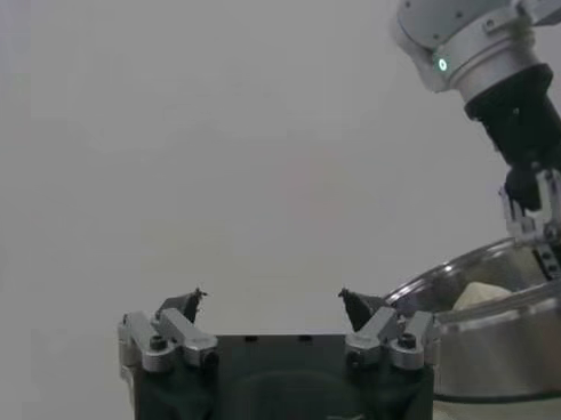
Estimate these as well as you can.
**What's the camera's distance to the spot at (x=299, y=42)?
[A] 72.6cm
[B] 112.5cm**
A

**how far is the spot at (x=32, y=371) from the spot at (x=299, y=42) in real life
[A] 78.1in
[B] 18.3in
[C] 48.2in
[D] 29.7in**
D

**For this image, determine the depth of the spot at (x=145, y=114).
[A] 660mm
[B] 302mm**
A

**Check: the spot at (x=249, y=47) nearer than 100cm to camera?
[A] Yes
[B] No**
A

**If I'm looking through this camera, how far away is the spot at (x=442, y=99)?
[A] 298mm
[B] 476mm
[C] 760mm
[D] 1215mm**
C

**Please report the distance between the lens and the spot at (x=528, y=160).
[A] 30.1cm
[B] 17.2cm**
A

